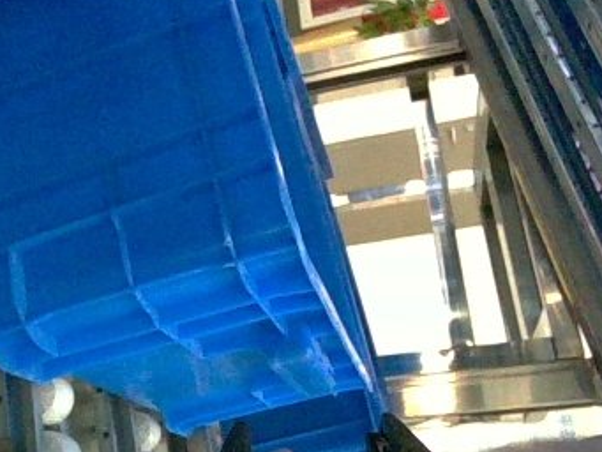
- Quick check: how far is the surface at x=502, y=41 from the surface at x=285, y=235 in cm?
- approximately 89.5cm
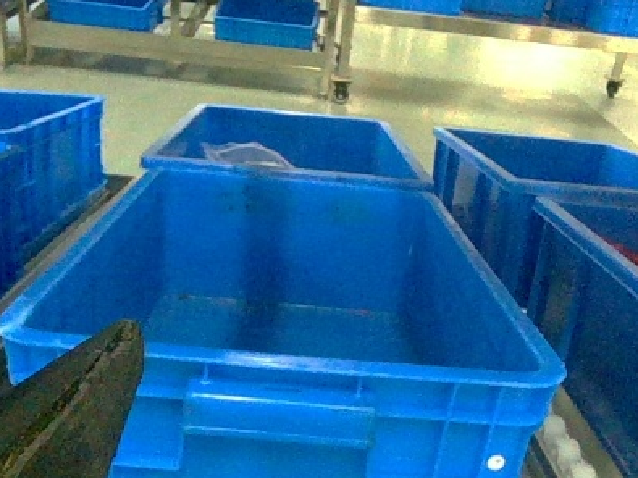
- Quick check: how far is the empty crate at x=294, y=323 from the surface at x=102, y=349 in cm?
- approximately 66.3cm
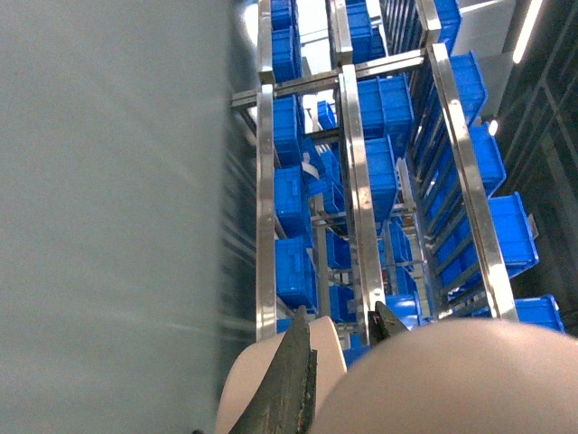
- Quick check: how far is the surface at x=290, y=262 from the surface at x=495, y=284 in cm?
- approximately 97.6cm
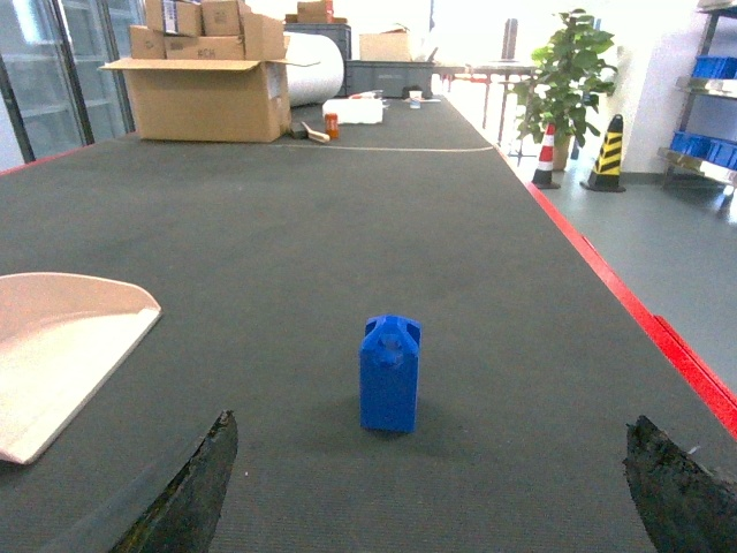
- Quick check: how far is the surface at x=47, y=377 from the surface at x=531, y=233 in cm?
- approximately 71.7cm
